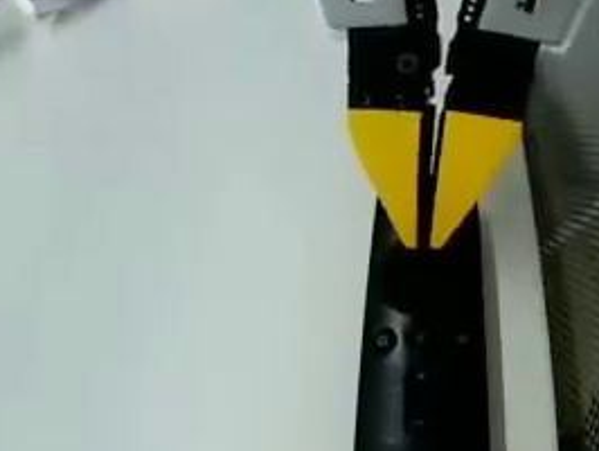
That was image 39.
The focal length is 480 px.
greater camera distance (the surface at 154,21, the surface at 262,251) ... The surface at 154,21
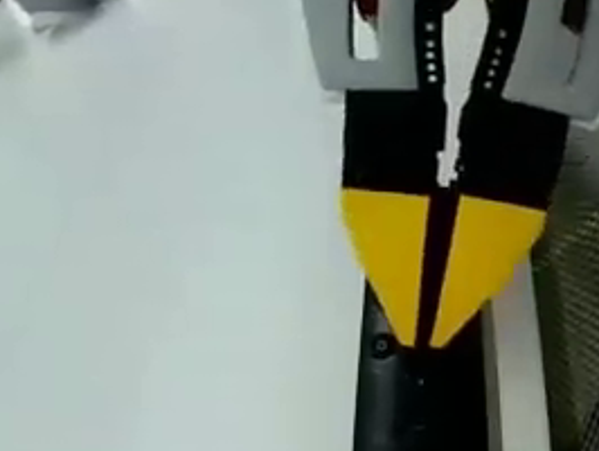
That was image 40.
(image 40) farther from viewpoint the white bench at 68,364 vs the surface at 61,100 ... The surface at 61,100
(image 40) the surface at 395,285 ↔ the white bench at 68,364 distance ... 14.7 cm
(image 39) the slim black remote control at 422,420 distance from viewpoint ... 12.5 cm
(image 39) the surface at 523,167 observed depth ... 18.1 cm
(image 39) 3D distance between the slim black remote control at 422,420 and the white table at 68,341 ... 15.4 cm
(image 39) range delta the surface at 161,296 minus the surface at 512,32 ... 8.4 cm
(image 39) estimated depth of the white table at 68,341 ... 19.1 cm
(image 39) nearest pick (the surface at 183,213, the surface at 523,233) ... The surface at 523,233
